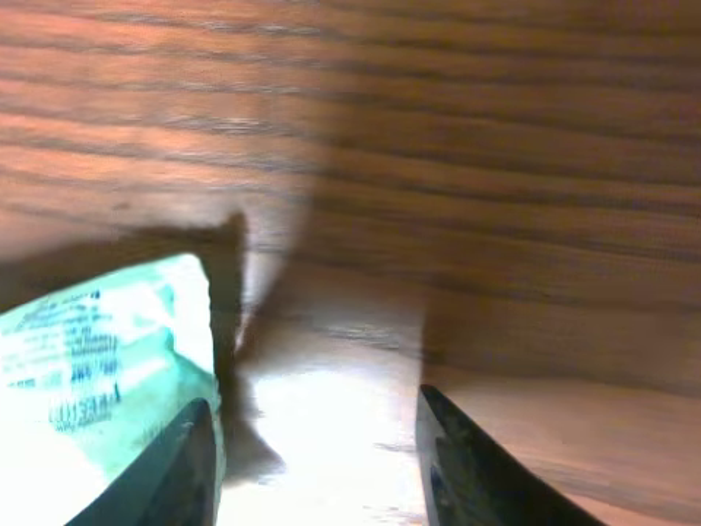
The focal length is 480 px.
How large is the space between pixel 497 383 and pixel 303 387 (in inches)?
1.66

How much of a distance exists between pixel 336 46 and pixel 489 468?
0.245ft

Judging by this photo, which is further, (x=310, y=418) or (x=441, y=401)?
(x=310, y=418)

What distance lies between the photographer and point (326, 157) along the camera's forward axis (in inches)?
3.68

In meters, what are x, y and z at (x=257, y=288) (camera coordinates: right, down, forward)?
(-0.020, 0.006, 0.101)

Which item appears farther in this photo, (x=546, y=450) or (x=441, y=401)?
(x=546, y=450)

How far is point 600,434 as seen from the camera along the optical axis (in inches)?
4.20

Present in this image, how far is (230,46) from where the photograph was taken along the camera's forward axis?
8.9 centimetres

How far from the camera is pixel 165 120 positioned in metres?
0.093

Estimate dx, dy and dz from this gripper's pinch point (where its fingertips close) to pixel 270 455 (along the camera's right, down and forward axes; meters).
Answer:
(-0.009, 0.012, 0.018)

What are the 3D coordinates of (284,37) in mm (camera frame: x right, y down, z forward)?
(-13, -43, 88)

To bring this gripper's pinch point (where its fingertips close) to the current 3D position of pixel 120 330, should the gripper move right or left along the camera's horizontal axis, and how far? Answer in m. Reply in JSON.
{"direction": "left", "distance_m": 0.037}

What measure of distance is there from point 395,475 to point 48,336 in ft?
0.270

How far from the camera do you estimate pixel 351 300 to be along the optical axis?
0.332ft

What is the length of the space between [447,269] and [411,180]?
0.020 m

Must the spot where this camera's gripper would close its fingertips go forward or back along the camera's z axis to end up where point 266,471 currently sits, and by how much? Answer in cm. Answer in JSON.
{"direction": "forward", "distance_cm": 1.9}

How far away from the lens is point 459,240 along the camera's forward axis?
0.318ft

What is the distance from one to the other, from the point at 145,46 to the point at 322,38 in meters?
0.035

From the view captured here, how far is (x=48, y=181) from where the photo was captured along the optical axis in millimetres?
97

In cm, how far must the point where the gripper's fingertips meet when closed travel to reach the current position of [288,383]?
1.5

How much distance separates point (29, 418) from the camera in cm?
9.1

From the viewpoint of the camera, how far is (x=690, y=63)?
8.7 cm

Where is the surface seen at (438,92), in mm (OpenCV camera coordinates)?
(16, -32, 90)

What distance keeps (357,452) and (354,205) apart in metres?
0.058
